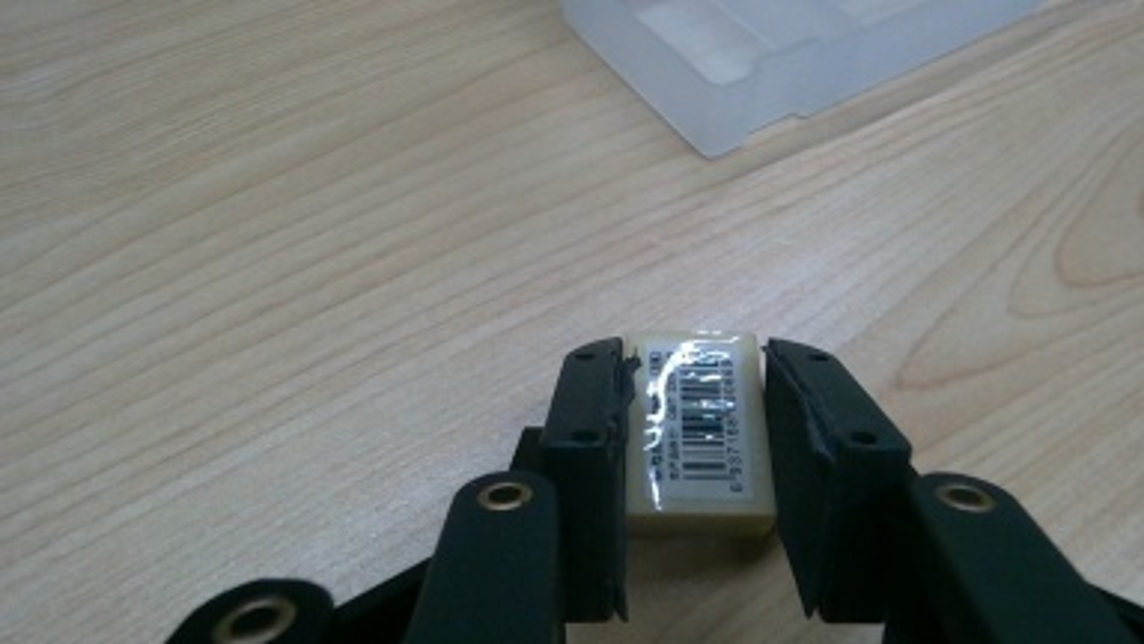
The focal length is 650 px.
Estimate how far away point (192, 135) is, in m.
0.157
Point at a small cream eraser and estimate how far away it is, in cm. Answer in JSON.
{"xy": [698, 460], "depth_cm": 9.0}
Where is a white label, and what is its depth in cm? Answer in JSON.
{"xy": [695, 389], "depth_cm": 9.7}
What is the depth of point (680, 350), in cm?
10.1
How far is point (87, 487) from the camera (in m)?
0.111
